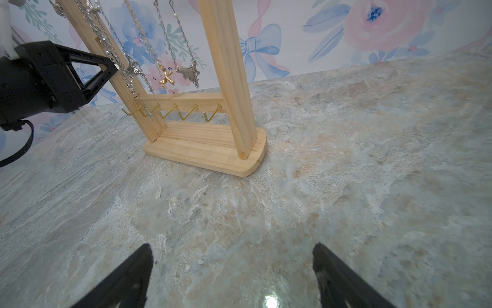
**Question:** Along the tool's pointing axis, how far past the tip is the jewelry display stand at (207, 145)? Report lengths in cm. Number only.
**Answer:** 21.3

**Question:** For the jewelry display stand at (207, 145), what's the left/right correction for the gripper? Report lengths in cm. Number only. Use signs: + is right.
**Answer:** -5.1

